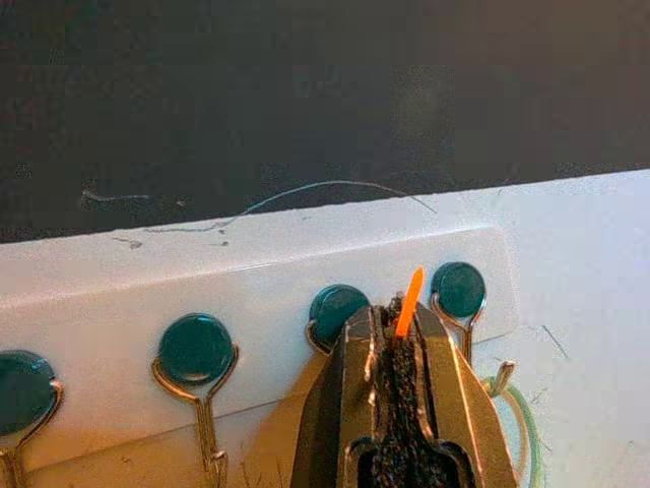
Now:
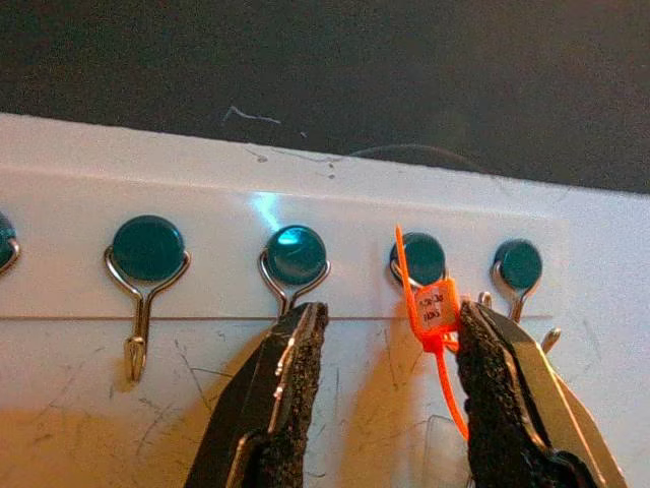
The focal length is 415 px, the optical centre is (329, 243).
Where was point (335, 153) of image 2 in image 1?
[225, 215]
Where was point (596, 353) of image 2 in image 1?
[562, 361]
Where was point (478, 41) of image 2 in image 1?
[370, 46]
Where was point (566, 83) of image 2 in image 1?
[478, 73]
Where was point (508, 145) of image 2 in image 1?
[425, 158]
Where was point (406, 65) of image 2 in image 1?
[290, 93]
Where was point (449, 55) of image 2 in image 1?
[339, 70]
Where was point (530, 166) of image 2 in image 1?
[454, 175]
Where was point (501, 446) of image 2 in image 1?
on the gripper
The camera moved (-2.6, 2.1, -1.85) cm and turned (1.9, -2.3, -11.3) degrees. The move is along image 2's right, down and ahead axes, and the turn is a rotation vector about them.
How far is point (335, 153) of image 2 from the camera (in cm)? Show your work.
Same point in image 1: (225, 215)
Lens distortion: small
With the camera's turn undone = (225, 215) rotated by (-1.9, 2.3, 11.3) degrees = (249, 211)
Disparity in x = 249 - 335 = -86 px
Pixels from centre = 249 - 329 = -80 px
Depth = (focal length * move right - pixels from centre * move ahead) / disparity = (415 * (-2.6) - (-80) * (-1.85)) / (-86) = (-1079 - 148) / (-86) = -1227 / (-86) = 14.3 cm
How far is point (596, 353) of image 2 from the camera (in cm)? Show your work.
Same point in image 1: (562, 361)
Lens distortion: small
With the camera's turn undone = (562, 361) rotated by (-1.9, 2.3, 11.3) degrees = (557, 426)
Disparity in y = 426 - 353 = 73 px
Pixels from centre = 426 - 243 = 183 px
Depth = (focal length * move down - pixels from centre * move ahead) / disparity = (415 * 2.1 - 183 * (-1.85)) / 73 = (871.5 - (-338.55)) / 73 = 1210.05 / 73 = 16.6 cm
